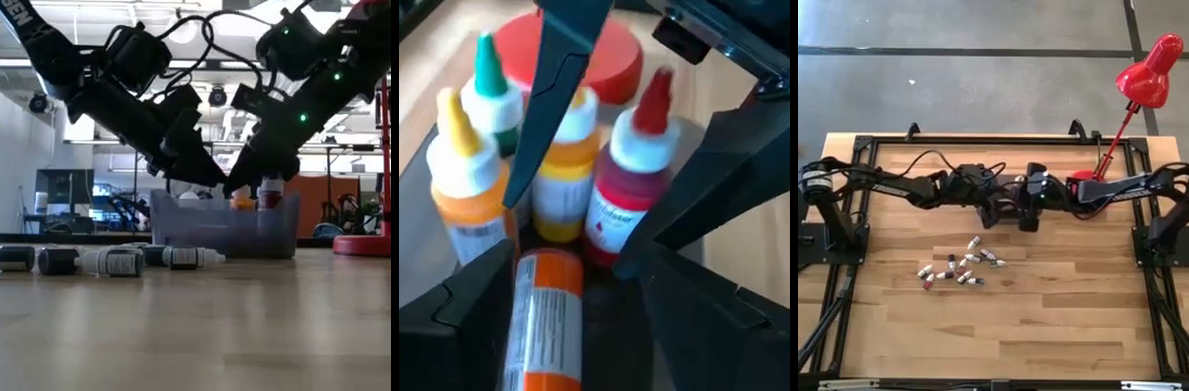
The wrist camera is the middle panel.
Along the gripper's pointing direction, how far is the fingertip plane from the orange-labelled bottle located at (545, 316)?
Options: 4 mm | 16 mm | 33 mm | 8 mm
33 mm

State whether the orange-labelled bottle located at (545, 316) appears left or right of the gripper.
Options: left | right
left

